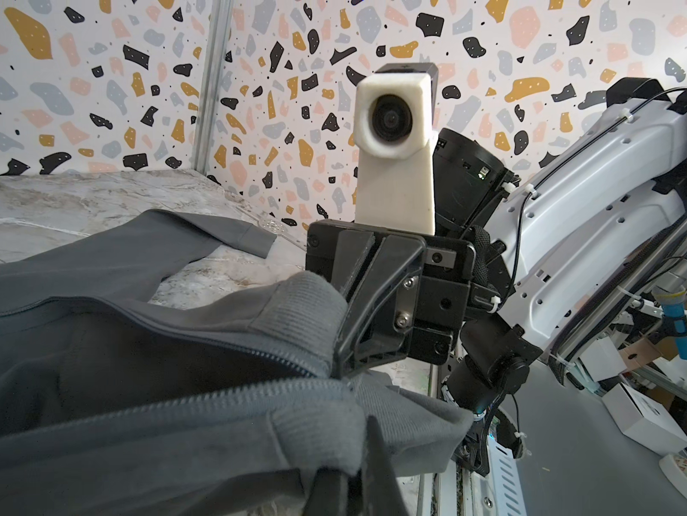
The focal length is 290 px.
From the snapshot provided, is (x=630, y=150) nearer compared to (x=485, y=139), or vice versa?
(x=630, y=150)

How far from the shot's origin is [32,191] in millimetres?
452

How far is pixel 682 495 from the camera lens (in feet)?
1.465

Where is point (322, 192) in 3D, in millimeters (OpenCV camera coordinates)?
(-53, -156, 760)

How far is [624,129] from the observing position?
0.820 feet

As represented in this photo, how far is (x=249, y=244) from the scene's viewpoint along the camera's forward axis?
1.813 feet

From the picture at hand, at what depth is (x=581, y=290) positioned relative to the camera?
31.7 cm

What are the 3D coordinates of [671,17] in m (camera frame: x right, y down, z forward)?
(0.562, -0.383, 0.501)

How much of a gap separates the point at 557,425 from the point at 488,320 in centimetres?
29.3

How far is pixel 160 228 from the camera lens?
1.605 ft

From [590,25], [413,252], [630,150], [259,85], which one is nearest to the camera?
[413,252]

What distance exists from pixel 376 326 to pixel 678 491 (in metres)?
0.712

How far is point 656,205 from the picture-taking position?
27.5 cm

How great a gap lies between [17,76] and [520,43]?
0.857 m

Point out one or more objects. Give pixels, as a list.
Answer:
- zip [230, 392]

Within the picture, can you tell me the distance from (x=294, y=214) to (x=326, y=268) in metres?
0.643

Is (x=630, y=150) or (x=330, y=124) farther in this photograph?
(x=330, y=124)

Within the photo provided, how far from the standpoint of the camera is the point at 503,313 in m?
0.343
